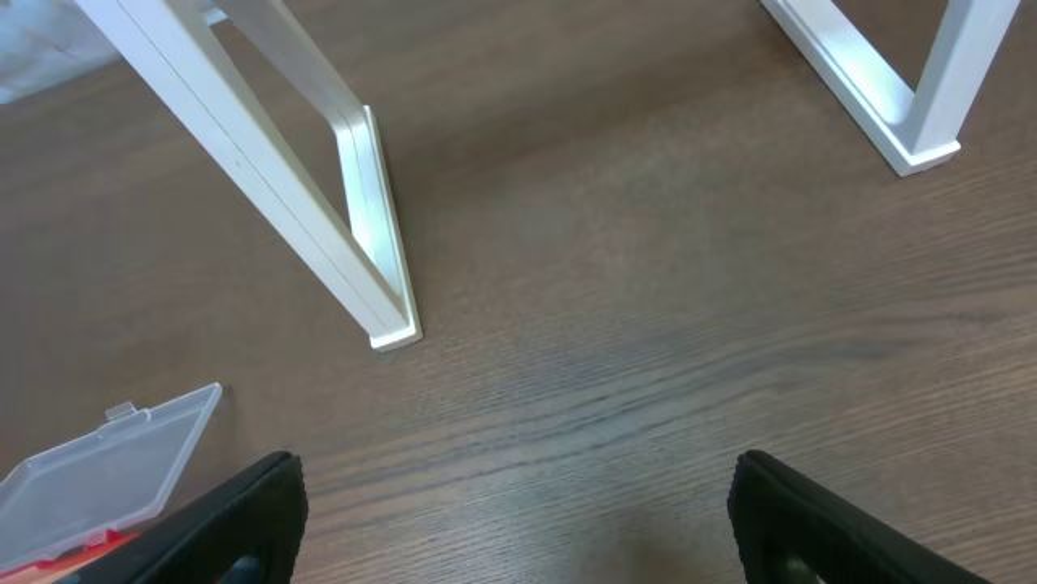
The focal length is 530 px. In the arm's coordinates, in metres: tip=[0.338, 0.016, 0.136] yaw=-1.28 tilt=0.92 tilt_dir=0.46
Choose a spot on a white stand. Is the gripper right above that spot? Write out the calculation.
White stand: pixel (156, 30)
Where the gripper would land: (591, 498)
Offset right in the image ~ -0.104 m
Offset up in the image ~ 0.115 m
Image right, in the arm's axes = (cos(yaw), sin(yaw)) = (cos(-1.28), sin(-1.28)) = (0.287, -0.958)
Image up, in the arm's axes = (-sin(yaw), cos(yaw)) = (0.958, 0.287)
Move = offset right * image right + offset up * image up = -0.104 * (0.287, -0.958) + 0.115 * (0.958, 0.287) = (0.080, 0.133) m
New position = tip + move = (0.338, 0.016) + (0.080, 0.133) = (0.418, 0.149) m
Distance to move = sqrt(0.080**2 + 0.133**2) = 0.155 m
Lined up (within 0.02 m)? 0.155 >= 0.02, so no
